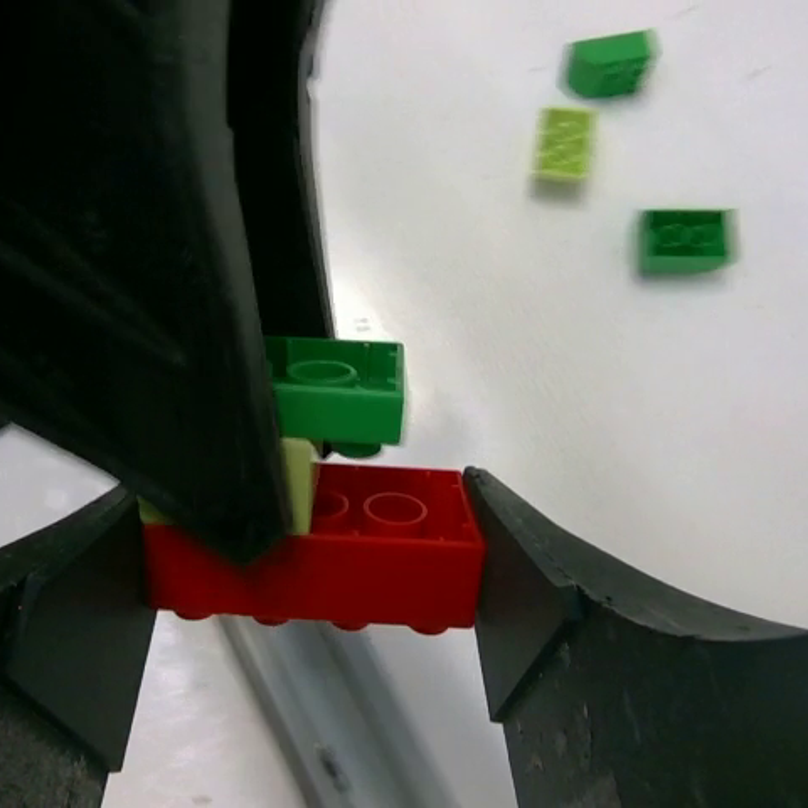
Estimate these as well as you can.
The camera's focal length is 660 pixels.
**Grasp planning: width of the green brick located at (608, 66)? In centimetres, please.**
Approx. 3.3 centimetres.

**Find the depth of the green brick located at (608, 66). In centimetres, please.**
Approx. 39.4 centimetres.

